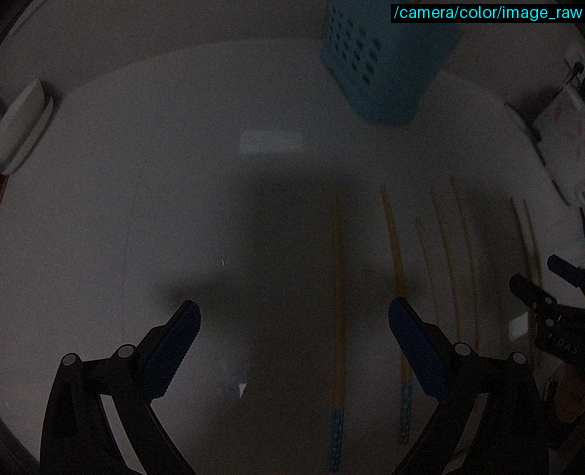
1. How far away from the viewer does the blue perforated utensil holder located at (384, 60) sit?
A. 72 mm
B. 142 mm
B
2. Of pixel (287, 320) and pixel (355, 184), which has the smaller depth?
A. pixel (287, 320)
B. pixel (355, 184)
A
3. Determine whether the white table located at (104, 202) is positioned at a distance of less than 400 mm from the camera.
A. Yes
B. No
A
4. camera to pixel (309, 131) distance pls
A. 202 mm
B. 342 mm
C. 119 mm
A
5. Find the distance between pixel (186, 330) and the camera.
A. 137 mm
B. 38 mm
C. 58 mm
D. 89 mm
D
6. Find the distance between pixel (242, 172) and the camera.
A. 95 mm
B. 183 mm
B
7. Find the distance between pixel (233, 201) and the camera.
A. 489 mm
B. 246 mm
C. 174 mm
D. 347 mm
C
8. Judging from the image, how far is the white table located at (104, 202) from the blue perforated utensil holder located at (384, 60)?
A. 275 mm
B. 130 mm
A
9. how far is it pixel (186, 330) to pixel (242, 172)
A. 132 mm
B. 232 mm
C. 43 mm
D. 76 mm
A
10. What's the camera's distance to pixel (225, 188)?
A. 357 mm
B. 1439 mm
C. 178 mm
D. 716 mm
C
